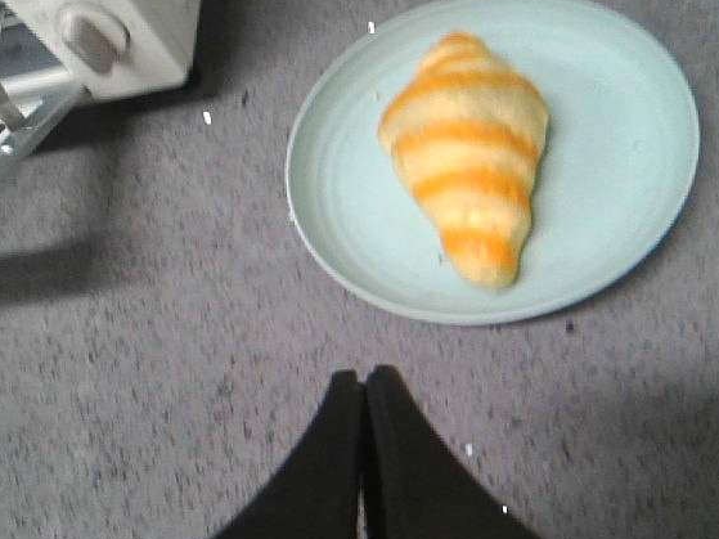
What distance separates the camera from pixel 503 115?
0.293 m

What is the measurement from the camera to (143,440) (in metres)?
0.315

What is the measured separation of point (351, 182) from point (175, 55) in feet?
0.420

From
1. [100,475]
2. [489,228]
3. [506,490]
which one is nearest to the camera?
[506,490]

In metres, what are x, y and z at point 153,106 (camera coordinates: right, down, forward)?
(-0.137, -0.109, 0.421)

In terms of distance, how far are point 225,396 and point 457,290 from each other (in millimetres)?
124

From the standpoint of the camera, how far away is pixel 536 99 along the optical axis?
0.304 m

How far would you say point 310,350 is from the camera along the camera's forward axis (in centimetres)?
31.4

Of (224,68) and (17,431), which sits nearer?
(17,431)

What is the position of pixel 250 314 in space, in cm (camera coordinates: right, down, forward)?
(-5.7, 2.3, 33.1)

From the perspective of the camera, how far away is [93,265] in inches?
14.69

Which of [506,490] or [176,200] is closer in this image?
[506,490]

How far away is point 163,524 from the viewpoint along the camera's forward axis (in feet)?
0.966

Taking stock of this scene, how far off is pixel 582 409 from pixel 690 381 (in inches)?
1.75

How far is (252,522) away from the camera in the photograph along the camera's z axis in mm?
70

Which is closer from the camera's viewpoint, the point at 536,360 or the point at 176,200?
the point at 536,360

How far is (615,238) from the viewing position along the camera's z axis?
0.289 m

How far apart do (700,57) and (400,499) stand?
0.335 meters

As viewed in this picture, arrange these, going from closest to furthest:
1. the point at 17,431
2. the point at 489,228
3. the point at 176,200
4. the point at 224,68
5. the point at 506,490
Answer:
the point at 506,490, the point at 489,228, the point at 17,431, the point at 176,200, the point at 224,68

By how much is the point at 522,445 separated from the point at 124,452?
0.621ft

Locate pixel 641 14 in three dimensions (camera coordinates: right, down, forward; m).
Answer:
(0.157, -0.142, 0.349)

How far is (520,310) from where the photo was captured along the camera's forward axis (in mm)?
279

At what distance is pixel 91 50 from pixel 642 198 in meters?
0.289
